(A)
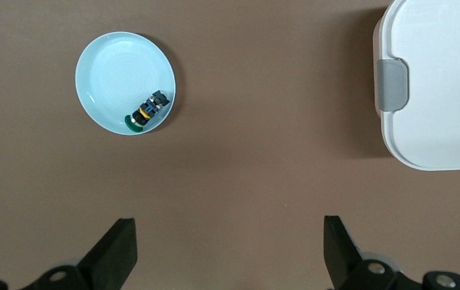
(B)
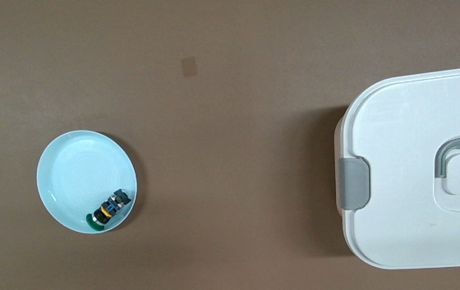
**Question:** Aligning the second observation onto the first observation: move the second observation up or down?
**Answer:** up

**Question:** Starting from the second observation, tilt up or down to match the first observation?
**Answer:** down

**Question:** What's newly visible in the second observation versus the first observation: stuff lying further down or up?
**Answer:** up

